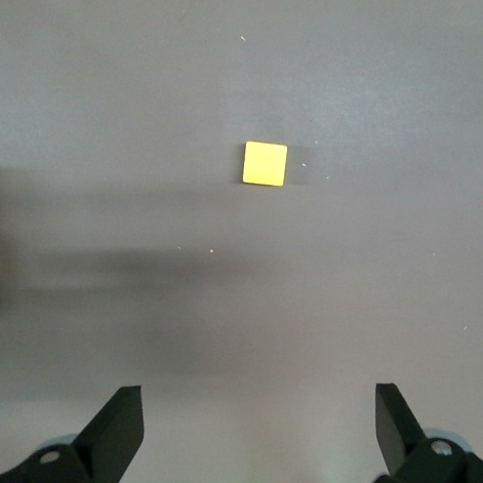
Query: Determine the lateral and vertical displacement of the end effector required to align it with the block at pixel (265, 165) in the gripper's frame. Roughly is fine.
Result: Left: 1 centimetre / up: 12 centimetres
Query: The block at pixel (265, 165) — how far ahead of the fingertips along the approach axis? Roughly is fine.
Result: Approximately 33 centimetres
